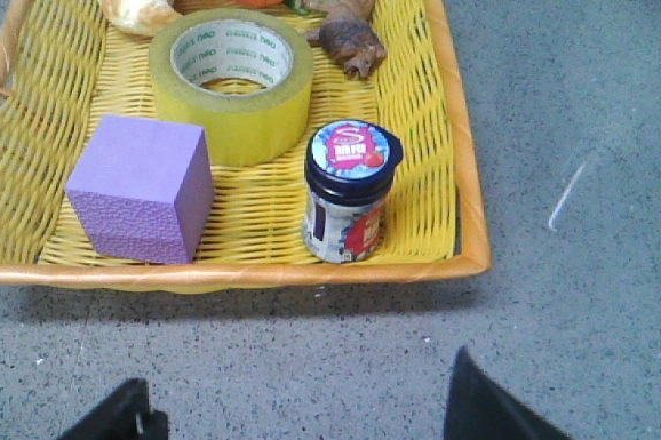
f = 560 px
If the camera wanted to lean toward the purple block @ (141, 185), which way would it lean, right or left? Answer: Left
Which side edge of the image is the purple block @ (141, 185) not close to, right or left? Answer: Right
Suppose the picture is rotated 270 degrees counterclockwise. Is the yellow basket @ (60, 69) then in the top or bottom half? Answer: Top
